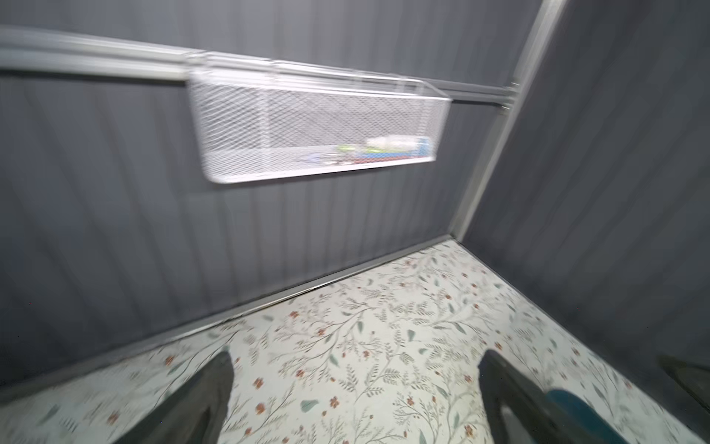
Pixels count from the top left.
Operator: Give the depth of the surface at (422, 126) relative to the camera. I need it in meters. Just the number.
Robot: 0.451
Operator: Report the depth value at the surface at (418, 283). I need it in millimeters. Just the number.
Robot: 711
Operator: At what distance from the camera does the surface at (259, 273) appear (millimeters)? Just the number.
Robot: 582
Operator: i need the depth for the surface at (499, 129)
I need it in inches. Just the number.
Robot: 29.3
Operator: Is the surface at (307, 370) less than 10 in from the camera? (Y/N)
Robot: N
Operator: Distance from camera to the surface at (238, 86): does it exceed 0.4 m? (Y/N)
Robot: N
